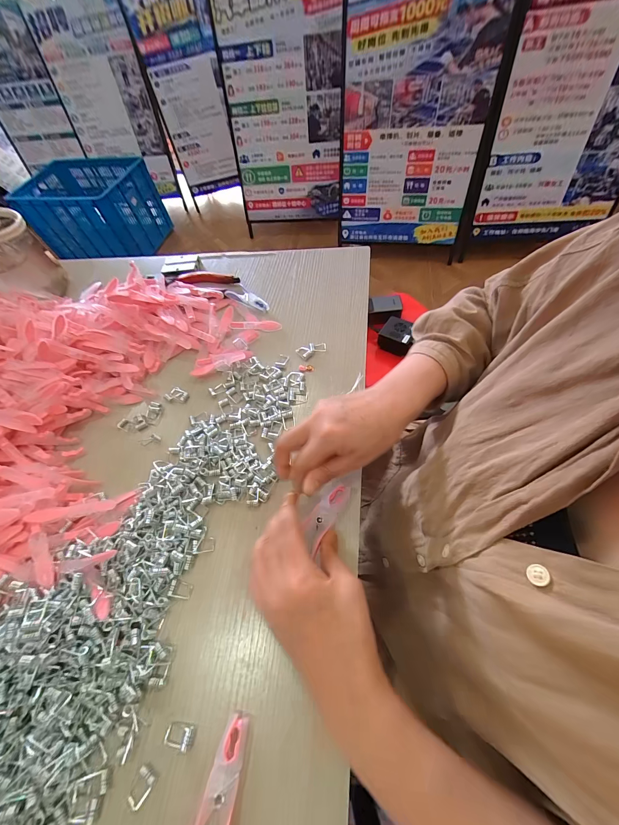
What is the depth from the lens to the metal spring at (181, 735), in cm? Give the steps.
Opposite edges: (187, 722), (179, 752)
Actual span across the view ≈ 2.5 cm
Span in pixels = √((187 - 179)² + (752 - 722)²) = 31 px
Focal length ≈ 300 px
Distance from the camera = focal length × actual span / span in pixels = 300 × 2.5 / 31 = 24.2 cm
